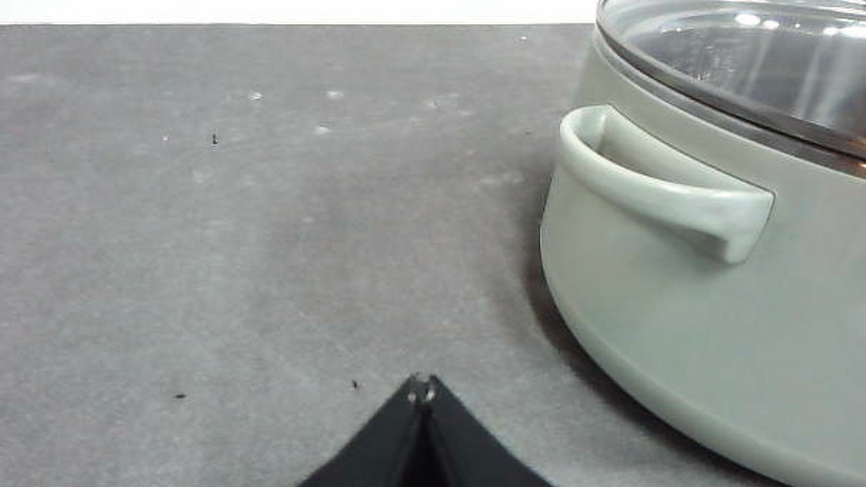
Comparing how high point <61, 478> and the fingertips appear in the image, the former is lower.
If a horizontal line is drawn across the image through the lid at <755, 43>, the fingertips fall below it.
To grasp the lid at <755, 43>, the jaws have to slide right.
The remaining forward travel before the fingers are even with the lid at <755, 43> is 9 inches.
